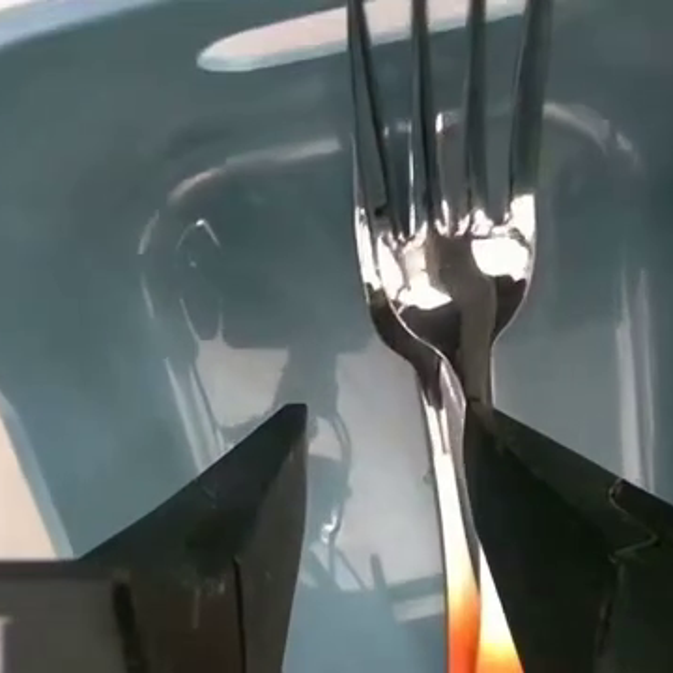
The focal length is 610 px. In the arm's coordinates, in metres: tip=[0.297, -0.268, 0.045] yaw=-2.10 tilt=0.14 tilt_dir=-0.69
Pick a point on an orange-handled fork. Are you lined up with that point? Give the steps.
Orange-handled fork: pixel (443, 281)
Going straight down, the gripper lands at: (382, 370)
Error right in the picture ≈ 0.012 m
Error up in the picture ≈ 0.023 m
Picture right, in the arm's axes = (cos(yaw), sin(yaw)) = (cos(-2.10), sin(-2.10)) = (-0.505, -0.863)
Picture up, in the arm's axes = (-sin(yaw), cos(yaw)) = (0.863, -0.505)
Move = error right × picture right + error up × picture up = 0.012 × (-0.505, -0.863) + 0.023 × (0.863, -0.505) = (0.014, -0.022) m
Target = tip + move = (0.297, -0.268) + (0.014, -0.022) = (0.311, -0.290) m
Distance to move = √(0.014² + (-0.022)²) = 0.026 m
Lined up (within 0.02 m)? 0.026 ≥ 0.02, so no
